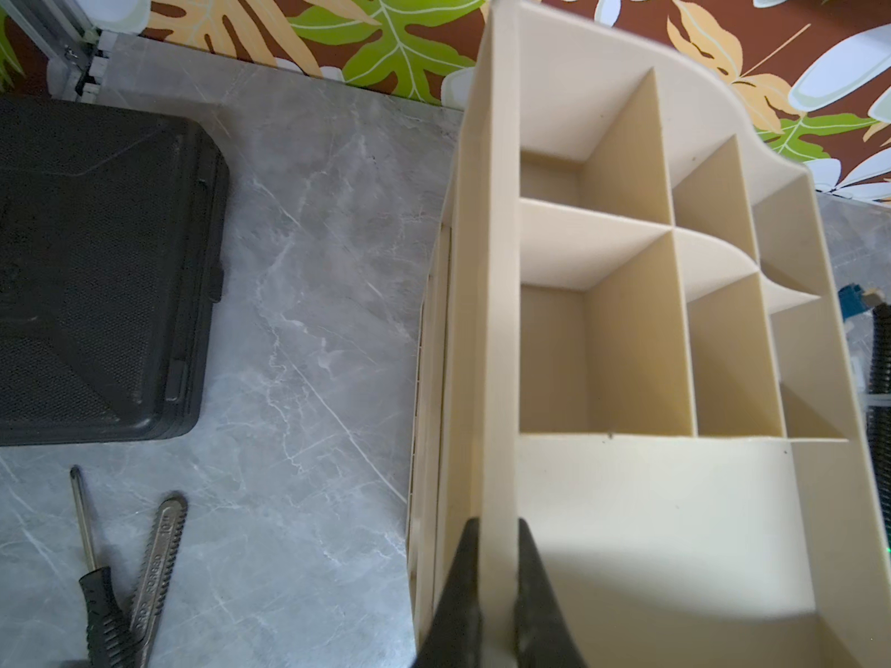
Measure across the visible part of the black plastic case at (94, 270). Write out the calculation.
Physical size ≈ 22.9 cm
Edges: (94, 106), (94, 441)
Size in the image = 441 − 106 = 335 px
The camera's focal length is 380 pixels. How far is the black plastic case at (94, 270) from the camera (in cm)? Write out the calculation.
Depth = focal length × physical size ÷ size in the image = 380 × 22.9 ÷ 335 = 26.0 cm
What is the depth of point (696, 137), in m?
0.158
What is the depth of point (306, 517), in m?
0.308
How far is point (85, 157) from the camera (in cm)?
27.0
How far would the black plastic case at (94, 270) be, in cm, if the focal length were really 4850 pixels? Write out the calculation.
Depth = focal length × physical size ÷ size in the image = 4850 × 22.9 ÷ 335 = 331.5 cm
